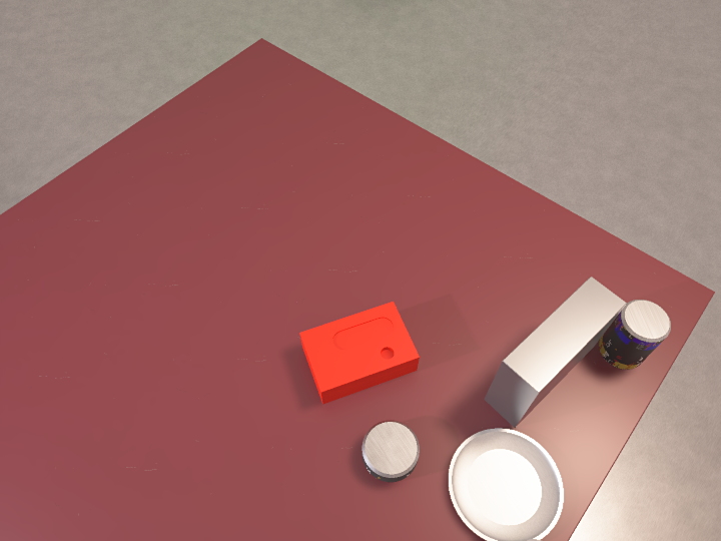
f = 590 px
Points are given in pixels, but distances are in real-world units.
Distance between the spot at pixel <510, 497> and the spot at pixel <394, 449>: 0.183 m
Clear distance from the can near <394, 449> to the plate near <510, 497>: 0.048 m
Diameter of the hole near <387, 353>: 0.022 m
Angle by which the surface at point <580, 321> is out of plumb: 90°
